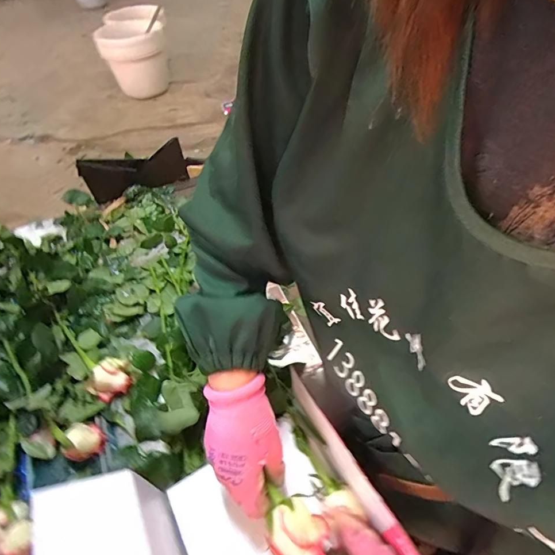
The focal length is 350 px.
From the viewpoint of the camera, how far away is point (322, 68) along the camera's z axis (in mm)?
197

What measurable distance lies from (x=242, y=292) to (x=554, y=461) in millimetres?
252

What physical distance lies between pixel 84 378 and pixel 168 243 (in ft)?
1.079

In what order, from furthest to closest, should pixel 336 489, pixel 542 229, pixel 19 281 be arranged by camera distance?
1. pixel 19 281
2. pixel 336 489
3. pixel 542 229

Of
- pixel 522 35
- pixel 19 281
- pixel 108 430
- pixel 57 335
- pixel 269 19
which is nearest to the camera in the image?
pixel 522 35

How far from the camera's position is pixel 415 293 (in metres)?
0.215

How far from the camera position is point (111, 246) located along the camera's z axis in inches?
32.35

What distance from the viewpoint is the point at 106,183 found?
870 millimetres

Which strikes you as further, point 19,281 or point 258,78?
point 19,281

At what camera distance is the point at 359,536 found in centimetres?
33.2

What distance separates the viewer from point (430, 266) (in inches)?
7.43

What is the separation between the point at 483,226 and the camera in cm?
14.5

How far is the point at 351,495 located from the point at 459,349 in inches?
10.73

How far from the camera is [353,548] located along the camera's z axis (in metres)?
0.325

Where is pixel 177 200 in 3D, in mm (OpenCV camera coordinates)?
(-262, -202, 926)

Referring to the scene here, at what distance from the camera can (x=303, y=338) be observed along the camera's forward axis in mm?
636

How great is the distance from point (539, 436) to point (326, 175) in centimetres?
19.0

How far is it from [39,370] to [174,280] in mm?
272

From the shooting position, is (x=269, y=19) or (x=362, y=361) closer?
(x=269, y=19)

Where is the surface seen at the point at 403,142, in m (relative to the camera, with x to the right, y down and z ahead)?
(0.068, -0.073, 0.189)

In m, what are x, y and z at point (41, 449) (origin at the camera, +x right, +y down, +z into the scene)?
(-0.341, 0.249, 0.516)

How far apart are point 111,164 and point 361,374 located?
0.827 m

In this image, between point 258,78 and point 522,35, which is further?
point 258,78
